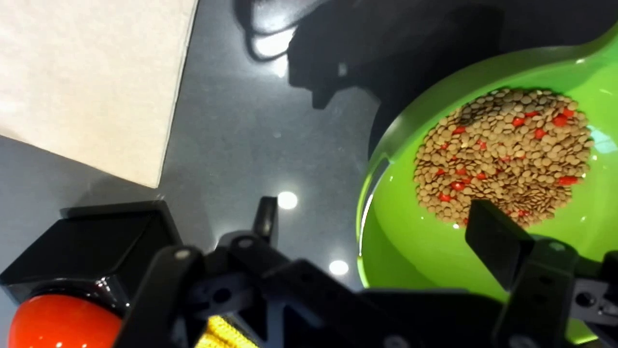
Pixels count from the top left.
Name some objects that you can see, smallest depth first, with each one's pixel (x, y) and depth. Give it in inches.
red tomato: [560, 120], 8.6 in
red tomato: [48, 320], 9.2 in
red tomato: [568, 180], 9.4 in
beige cardboard sheet: [95, 83], 9.8 in
green plastic bowl: [401, 244], 10.3 in

